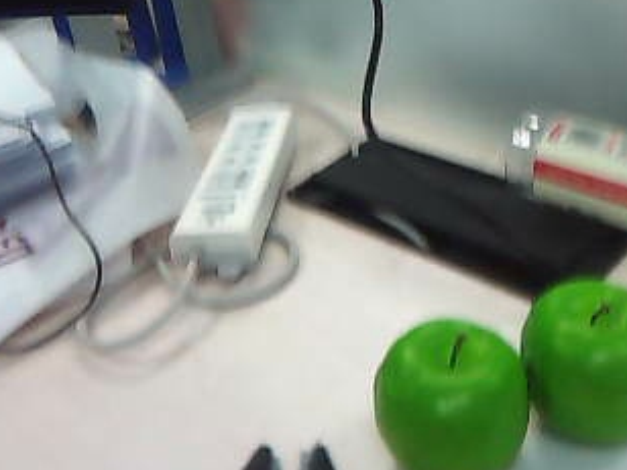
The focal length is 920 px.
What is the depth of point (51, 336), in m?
0.625
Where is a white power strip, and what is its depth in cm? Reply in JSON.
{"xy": [222, 224], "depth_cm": 64.5}
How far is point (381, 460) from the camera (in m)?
0.501
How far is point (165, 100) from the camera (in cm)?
76.8
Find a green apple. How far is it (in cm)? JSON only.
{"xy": [452, 405], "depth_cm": 44.6}
